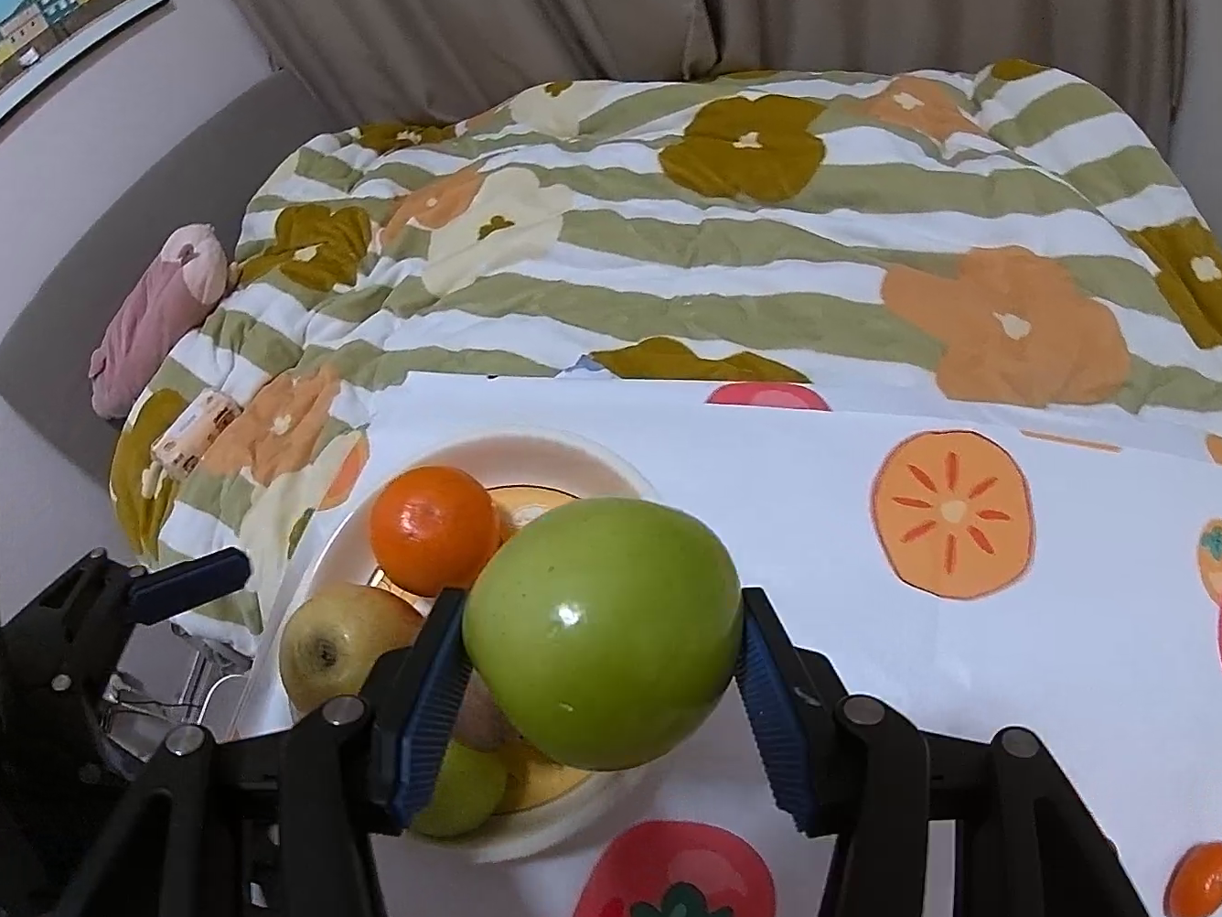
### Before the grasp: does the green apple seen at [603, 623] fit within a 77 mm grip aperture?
Yes

